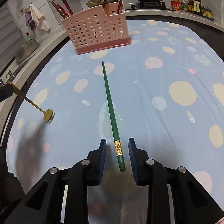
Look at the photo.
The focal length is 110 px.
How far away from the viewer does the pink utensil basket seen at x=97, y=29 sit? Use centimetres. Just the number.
23.4
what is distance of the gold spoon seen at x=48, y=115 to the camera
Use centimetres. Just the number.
18.3
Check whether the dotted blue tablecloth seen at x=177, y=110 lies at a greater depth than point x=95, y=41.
no
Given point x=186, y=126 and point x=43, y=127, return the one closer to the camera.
point x=186, y=126
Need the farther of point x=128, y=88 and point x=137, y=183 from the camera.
point x=128, y=88
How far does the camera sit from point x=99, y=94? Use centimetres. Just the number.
18.9
